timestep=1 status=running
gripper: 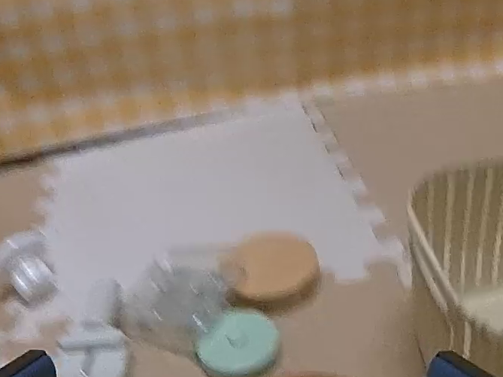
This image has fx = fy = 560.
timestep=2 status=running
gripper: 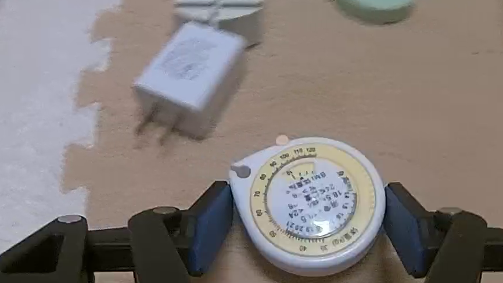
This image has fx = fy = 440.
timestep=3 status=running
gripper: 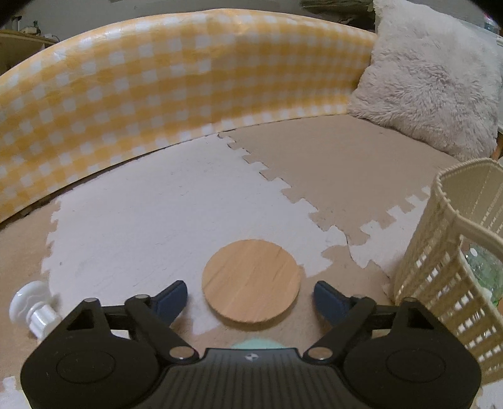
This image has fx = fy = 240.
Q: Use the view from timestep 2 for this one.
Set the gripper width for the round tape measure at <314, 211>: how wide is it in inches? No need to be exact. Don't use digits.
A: two inches
